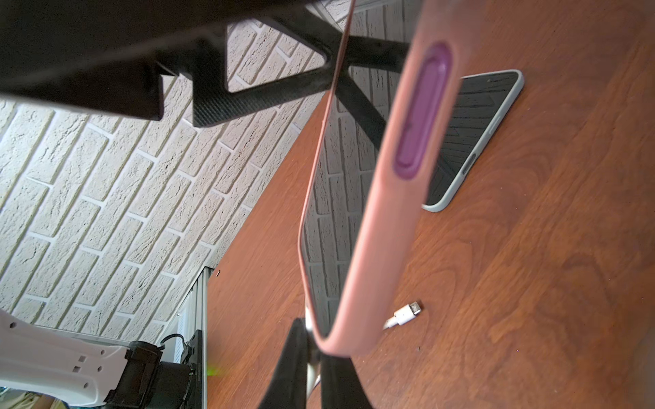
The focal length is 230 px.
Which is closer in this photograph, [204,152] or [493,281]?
[493,281]

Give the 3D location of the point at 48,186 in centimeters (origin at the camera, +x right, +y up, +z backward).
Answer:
(-57.5, 2.9, -49.1)

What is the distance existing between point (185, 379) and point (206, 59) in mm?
504

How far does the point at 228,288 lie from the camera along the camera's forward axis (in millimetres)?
513

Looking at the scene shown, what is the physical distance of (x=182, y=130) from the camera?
1.812 ft

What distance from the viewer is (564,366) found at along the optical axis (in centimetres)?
12.9

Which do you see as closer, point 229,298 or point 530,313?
point 530,313

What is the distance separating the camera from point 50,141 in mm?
468

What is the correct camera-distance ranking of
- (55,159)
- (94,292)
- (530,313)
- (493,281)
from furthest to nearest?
(94,292) → (55,159) → (493,281) → (530,313)

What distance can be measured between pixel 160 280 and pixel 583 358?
79.7 centimetres

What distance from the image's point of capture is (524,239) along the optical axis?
169 mm

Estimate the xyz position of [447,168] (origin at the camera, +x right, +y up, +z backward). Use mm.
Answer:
(133, 31, -234)

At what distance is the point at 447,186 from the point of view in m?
0.23

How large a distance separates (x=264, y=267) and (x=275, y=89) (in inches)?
14.58

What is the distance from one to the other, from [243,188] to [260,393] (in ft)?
1.54

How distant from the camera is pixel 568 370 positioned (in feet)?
0.42

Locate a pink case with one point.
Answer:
(375, 213)

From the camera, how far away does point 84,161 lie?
19.66 inches
